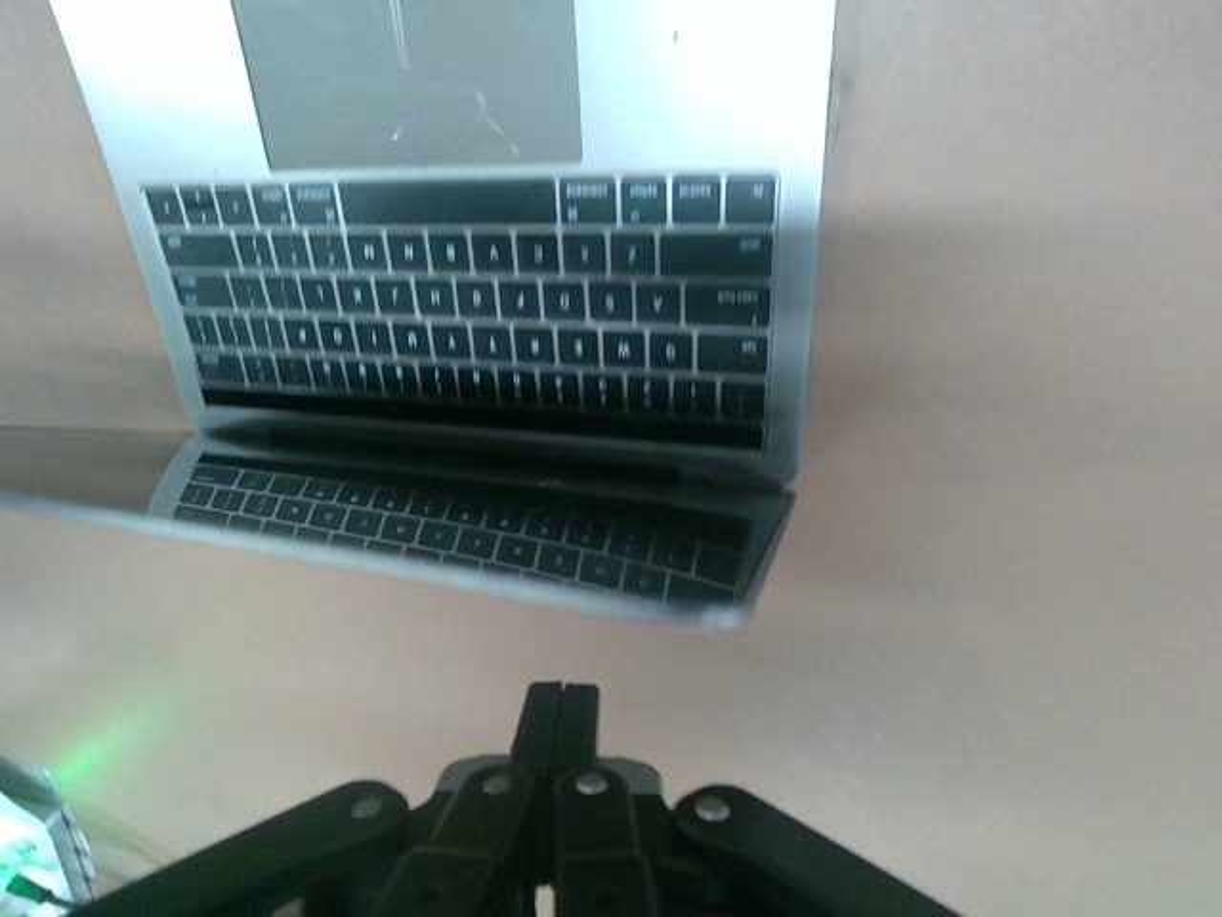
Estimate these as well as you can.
Jaw opening for the keyboard at (579, 306)? 0.102 meters
How far from the camera would you say the laptop is? 0.284 meters
